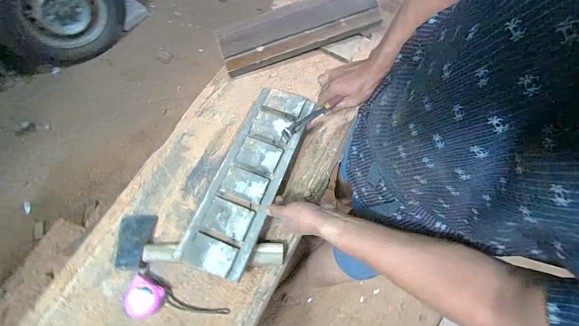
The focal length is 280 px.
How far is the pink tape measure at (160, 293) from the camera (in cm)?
55.6
